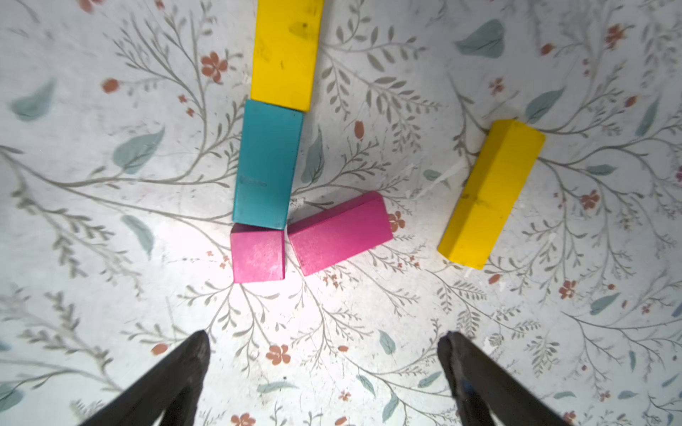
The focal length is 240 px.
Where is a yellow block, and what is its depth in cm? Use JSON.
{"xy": [512, 147], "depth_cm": 14.7}
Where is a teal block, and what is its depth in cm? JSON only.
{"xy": [271, 134], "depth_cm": 12.0}
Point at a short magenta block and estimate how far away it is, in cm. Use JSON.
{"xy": [332, 235], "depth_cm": 14.1}
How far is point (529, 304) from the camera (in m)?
0.205
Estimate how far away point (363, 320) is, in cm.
17.6
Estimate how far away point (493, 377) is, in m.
0.070
